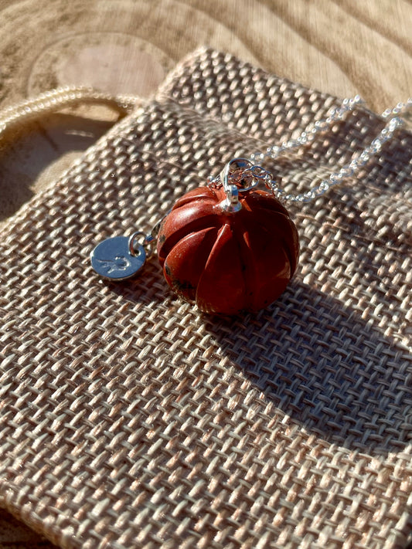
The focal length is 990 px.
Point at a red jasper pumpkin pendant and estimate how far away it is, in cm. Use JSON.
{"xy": [229, 243], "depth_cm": 13.1}
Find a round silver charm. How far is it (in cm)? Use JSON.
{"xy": [117, 258], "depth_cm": 14.6}
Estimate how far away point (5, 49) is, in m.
0.189
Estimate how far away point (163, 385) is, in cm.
13.4
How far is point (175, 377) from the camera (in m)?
0.134
